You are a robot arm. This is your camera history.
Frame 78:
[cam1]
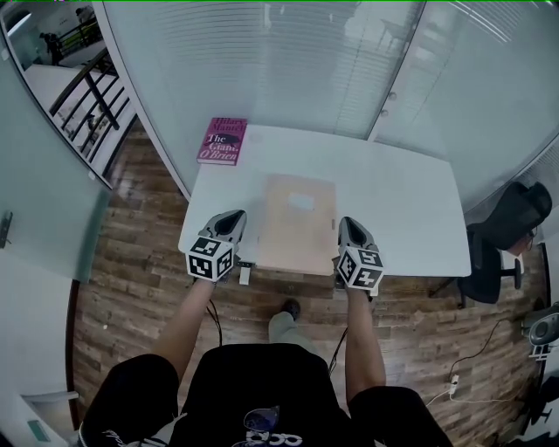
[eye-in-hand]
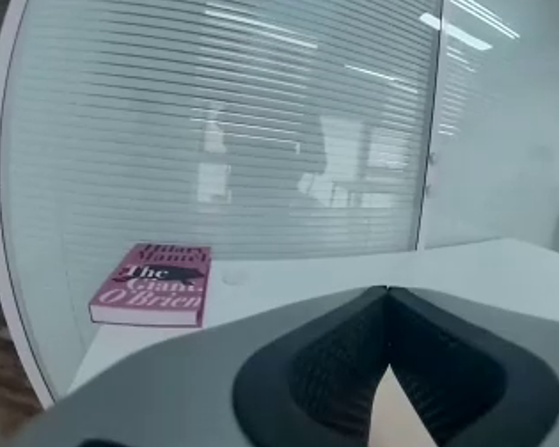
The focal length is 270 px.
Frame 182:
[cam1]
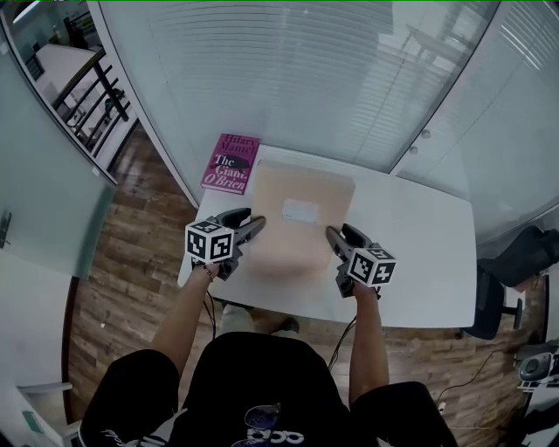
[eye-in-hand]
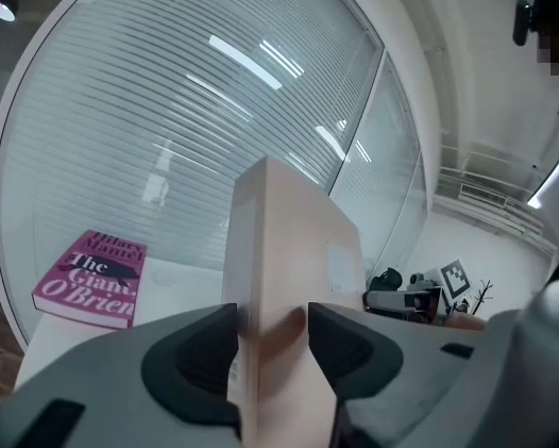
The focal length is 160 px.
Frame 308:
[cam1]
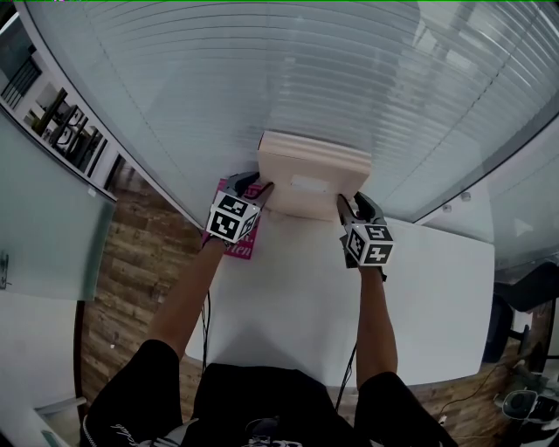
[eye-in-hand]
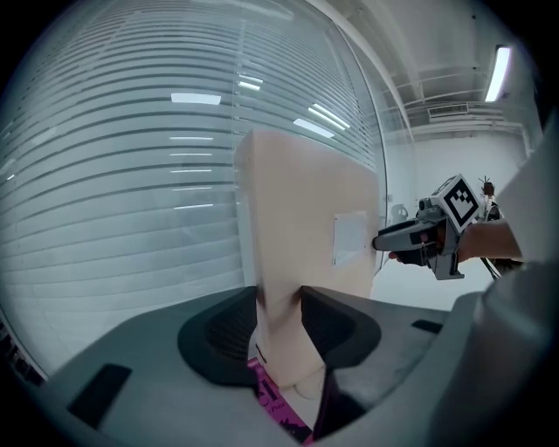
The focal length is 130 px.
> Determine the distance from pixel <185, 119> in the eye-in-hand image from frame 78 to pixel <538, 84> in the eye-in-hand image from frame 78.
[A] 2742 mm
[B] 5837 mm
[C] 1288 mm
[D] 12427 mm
[C]
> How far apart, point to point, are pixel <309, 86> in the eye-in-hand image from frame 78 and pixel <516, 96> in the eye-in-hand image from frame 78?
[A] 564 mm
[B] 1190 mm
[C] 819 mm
[C]
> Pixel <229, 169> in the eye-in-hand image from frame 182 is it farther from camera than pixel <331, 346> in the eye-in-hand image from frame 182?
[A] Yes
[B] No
[A]
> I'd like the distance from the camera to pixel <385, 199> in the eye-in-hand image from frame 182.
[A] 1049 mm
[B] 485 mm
[A]
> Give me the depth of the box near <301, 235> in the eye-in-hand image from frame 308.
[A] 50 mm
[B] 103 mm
[B]
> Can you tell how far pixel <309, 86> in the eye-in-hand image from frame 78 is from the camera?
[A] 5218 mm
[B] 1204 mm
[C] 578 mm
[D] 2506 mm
[C]
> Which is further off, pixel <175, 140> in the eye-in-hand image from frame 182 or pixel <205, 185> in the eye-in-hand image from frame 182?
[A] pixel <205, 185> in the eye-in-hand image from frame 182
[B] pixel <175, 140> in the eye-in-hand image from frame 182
[A]
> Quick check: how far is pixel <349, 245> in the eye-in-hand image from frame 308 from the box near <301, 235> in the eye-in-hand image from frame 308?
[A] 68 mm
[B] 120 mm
[A]
